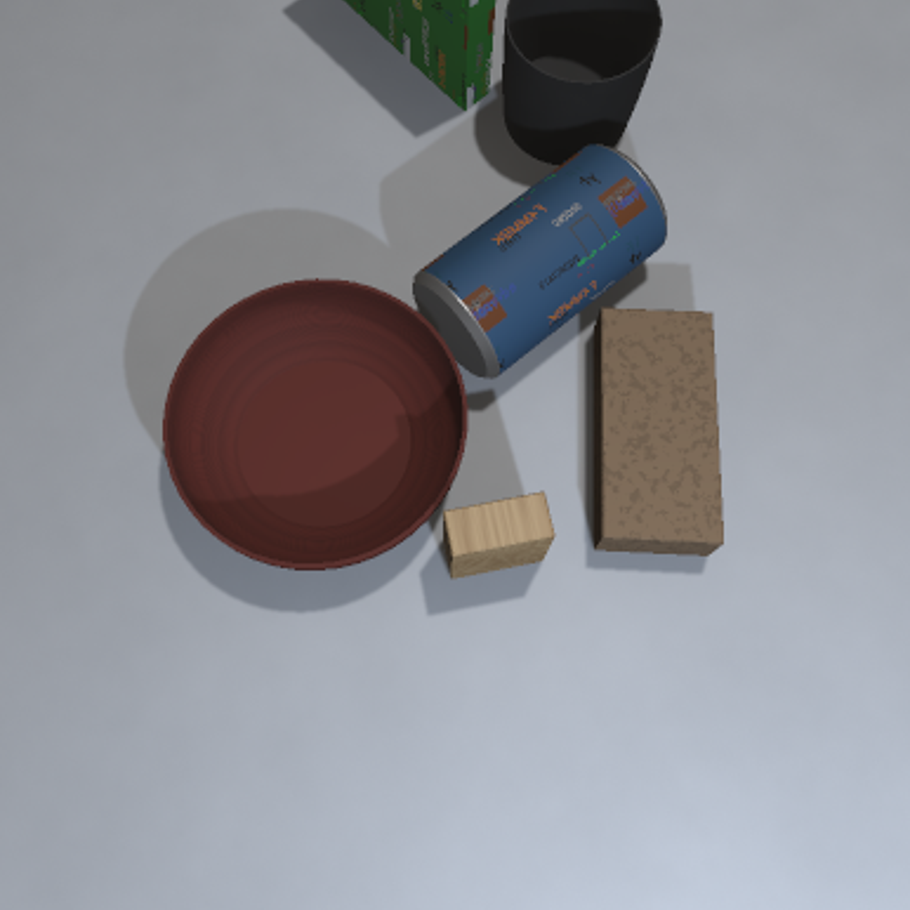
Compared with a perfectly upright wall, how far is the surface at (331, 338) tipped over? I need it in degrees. Approx. 51°
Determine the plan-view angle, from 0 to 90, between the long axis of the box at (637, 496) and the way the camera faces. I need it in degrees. Approx. 0°
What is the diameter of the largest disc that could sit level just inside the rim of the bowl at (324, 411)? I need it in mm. Approx. 141 millimetres
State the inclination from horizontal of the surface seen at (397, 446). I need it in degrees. Approx. 1°
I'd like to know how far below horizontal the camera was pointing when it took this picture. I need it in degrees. Approx. 73°
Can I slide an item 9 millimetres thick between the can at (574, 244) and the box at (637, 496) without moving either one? No
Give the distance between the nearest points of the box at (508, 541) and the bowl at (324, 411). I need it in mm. Approx. 6 millimetres
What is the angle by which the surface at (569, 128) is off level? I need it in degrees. Approx. 87°
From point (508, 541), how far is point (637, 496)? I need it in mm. Approx. 75 millimetres
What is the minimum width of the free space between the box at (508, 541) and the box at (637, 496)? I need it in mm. Approx. 26 millimetres
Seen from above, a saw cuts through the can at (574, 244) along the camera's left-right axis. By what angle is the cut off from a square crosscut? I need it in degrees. Approx. 47°
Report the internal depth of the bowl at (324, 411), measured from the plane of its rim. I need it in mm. Approx. 40 millimetres
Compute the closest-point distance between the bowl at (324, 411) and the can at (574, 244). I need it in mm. Approx. 8 millimetres
